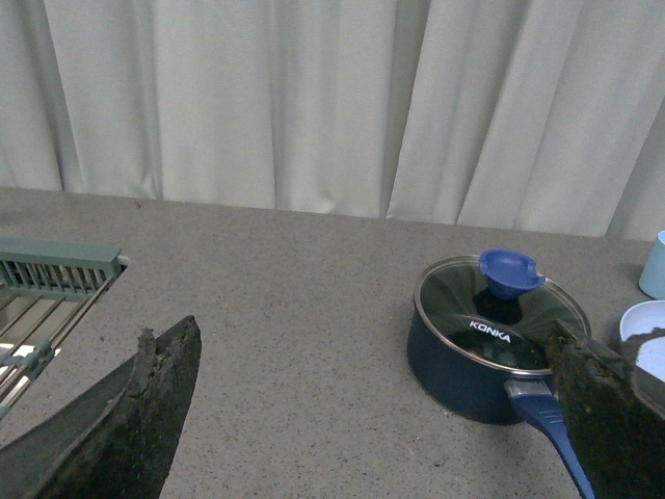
- The pot: less than 15 centimetres from camera?
- No.
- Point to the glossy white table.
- Not found.
- Where in the image can you see the green dish rack?
- (52, 279)
